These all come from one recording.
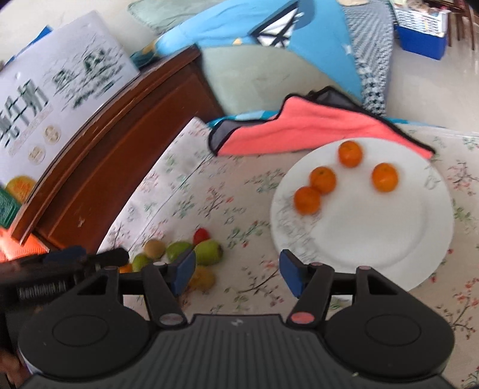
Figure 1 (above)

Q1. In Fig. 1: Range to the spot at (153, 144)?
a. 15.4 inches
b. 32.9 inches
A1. a

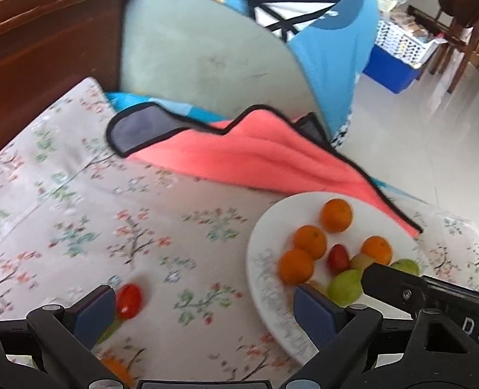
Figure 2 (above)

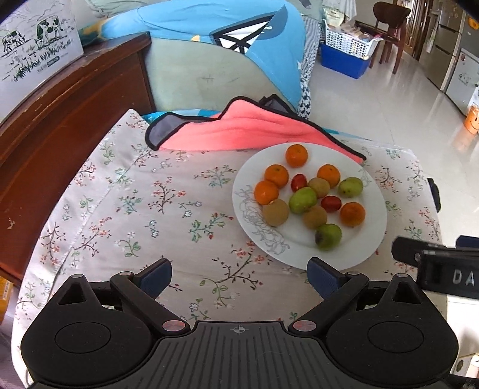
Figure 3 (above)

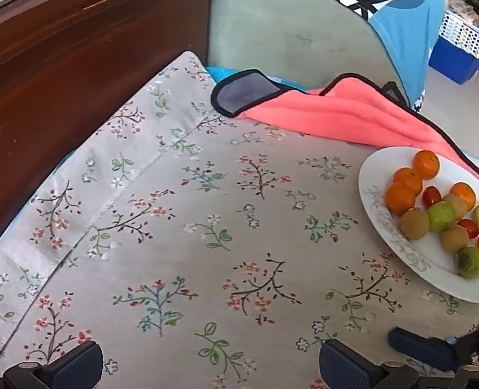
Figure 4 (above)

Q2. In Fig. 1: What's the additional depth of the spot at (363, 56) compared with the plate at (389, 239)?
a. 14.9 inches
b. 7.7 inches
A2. b

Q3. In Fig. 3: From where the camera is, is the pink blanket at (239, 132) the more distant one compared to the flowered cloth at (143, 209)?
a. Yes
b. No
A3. a

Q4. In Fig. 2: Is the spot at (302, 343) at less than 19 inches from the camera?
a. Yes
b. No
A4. a

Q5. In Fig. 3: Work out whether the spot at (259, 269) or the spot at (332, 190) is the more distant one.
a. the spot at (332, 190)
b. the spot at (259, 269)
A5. a

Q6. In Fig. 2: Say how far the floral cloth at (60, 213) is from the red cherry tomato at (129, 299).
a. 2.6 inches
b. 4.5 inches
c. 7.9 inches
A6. b

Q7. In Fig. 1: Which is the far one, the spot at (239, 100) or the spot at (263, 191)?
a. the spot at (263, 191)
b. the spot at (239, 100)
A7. b

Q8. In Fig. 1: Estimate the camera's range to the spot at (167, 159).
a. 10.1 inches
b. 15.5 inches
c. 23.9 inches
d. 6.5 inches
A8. b

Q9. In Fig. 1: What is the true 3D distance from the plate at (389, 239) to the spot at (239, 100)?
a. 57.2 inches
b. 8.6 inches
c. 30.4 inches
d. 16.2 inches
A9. d

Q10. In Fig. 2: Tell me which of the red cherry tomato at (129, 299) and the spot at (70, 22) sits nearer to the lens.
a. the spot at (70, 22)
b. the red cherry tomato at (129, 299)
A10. b

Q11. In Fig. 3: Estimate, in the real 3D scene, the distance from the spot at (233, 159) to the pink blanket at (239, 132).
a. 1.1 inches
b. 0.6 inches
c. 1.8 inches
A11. c

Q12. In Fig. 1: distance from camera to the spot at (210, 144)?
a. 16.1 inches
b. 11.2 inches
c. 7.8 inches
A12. a

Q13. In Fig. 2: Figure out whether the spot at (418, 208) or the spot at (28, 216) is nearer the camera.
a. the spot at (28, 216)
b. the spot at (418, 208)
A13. a

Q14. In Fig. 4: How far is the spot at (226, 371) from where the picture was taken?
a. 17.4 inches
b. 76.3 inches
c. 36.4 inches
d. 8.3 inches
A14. d

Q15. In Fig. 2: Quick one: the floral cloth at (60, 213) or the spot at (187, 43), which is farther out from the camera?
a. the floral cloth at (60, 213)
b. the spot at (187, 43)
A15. b

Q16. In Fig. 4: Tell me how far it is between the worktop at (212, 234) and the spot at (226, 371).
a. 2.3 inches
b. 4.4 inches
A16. b

